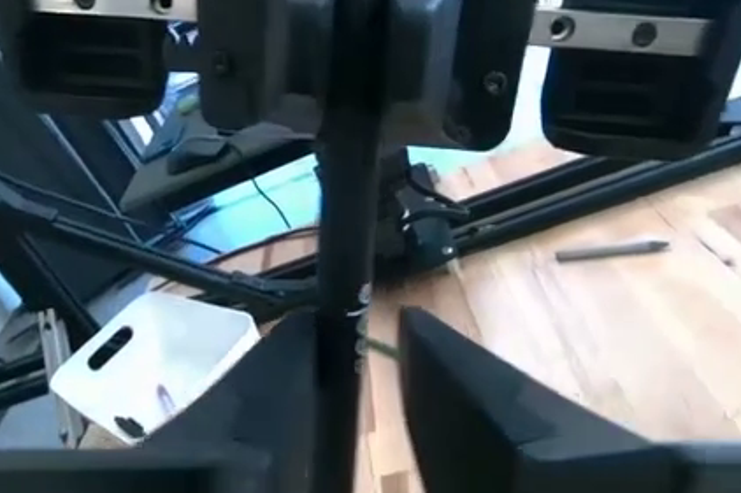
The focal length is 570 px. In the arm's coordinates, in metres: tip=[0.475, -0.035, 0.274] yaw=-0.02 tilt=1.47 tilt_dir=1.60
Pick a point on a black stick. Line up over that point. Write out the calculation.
Black stick: at (350, 21)
Going straight down, the gripper lands at: (364, 328)
Error right in the picture ≈ 0.017 m (measured parallel to the ground, though from here the point appears left of the landing spot)
Error up in the picture ≈ 0.009 m
Picture right, in the arm's axes = (cos(yaw), sin(yaw)) = (cos(-0.02), sin(-0.02)) = (1.000, -0.020)
Picture up, in the arm's axes = (-sin(yaw), cos(yaw)) = (0.020, 1.000)
Move = error right * picture right + error up * picture up = 0.017 * (1.000, -0.020) + 0.009 * (0.020, 1.000) = (0.017, 0.009) m
New position = tip + move = (0.475, -0.035) + (0.017, 0.009) = (0.492, -0.026) m
Distance to move = sqrt(0.017^2 + 0.009^2) = 0.019 m
Lined up before moving (within 0.02 m)? 0.019 < 0.02, so yes
